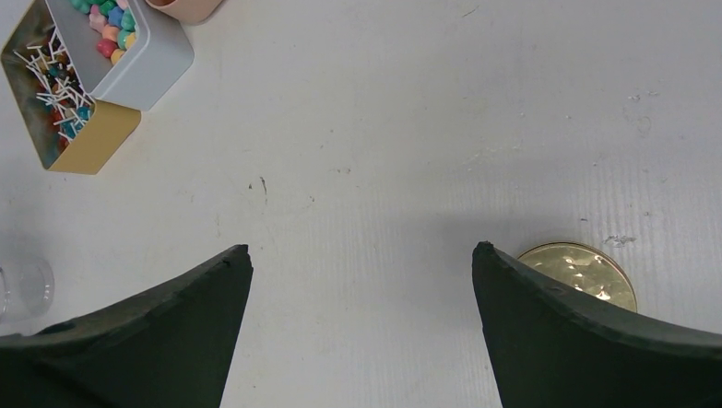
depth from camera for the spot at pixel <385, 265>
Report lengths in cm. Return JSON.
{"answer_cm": 32.5}
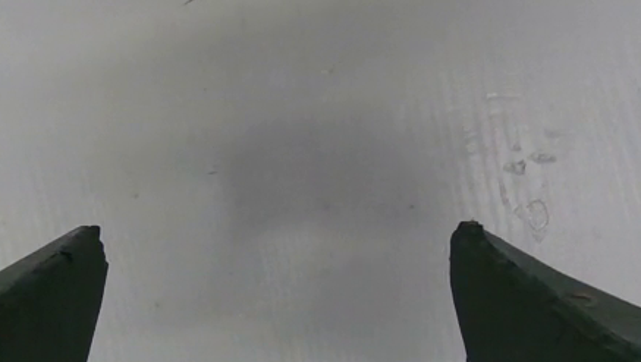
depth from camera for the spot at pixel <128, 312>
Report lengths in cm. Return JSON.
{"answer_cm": 24.4}
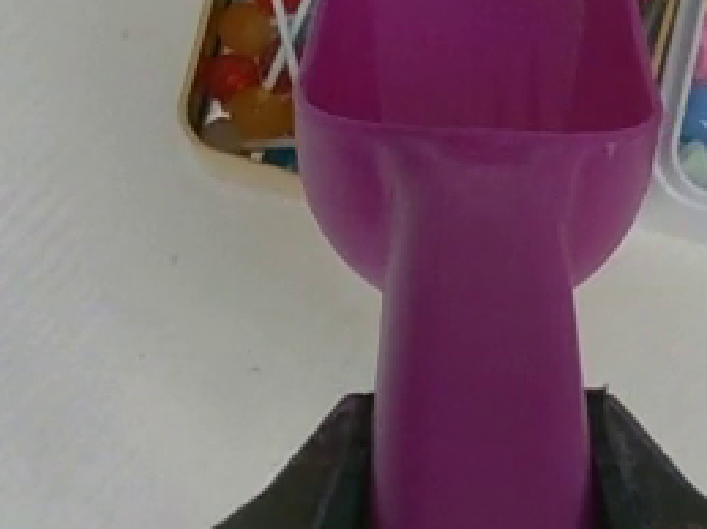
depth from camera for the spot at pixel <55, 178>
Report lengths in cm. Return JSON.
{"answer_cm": 34.0}
